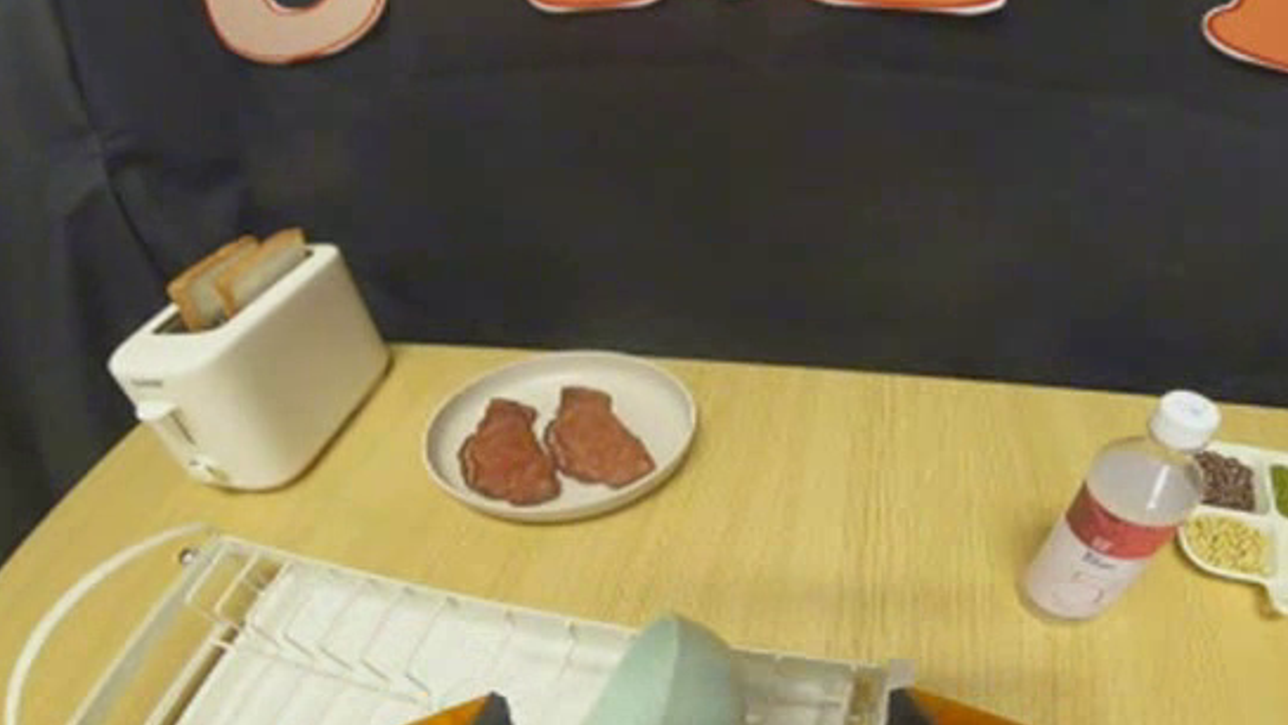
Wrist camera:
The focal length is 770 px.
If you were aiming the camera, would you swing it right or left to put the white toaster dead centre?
Left.
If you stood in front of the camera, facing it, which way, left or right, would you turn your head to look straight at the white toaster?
Right.
